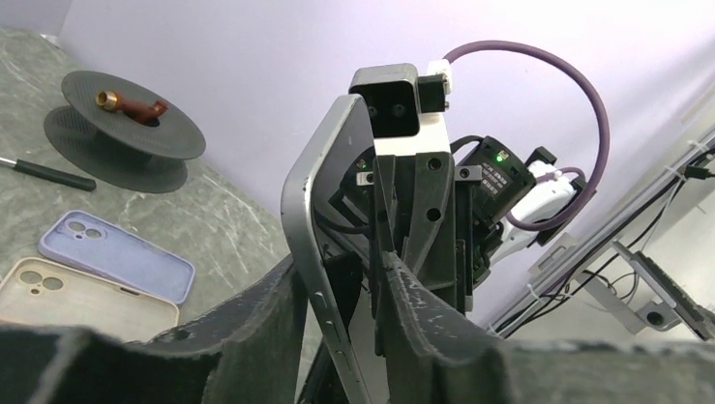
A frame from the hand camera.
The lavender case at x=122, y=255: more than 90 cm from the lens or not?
no
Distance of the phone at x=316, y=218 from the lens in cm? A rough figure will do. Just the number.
10
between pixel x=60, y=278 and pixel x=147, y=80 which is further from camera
pixel x=147, y=80
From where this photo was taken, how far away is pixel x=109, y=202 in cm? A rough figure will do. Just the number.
52
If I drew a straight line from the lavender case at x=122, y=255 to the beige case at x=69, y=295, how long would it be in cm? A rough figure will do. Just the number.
8
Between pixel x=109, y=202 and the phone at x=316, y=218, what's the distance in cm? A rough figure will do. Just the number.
52
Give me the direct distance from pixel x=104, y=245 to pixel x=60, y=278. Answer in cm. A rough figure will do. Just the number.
7
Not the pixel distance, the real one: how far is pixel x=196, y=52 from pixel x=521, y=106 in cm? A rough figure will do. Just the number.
58
